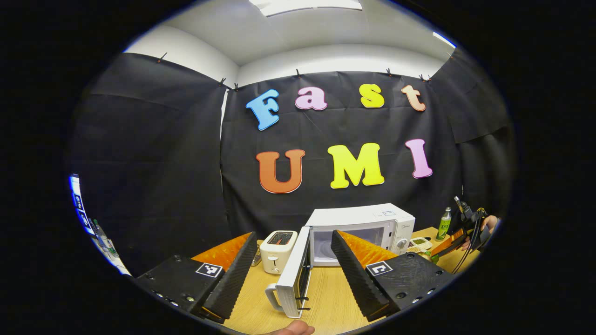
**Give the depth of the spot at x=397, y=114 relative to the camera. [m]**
approximately 0.798 metres

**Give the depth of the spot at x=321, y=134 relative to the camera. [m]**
approximately 0.897 metres

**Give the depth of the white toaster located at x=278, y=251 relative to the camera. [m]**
approximately 0.422 metres

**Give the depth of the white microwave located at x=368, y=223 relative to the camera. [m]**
approximately 0.410 metres

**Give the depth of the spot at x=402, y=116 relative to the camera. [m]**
approximately 0.781 metres

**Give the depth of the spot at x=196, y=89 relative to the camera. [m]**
approximately 0.736 metres

